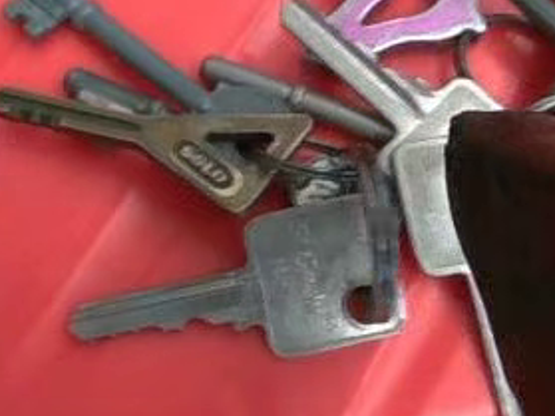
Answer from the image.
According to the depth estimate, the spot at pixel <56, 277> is five inches from the camera.
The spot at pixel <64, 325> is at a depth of five inches.
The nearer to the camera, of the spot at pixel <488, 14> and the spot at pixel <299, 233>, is the spot at pixel <299, 233>.
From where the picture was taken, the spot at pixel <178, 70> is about six inches away.
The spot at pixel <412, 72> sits six inches from the camera.
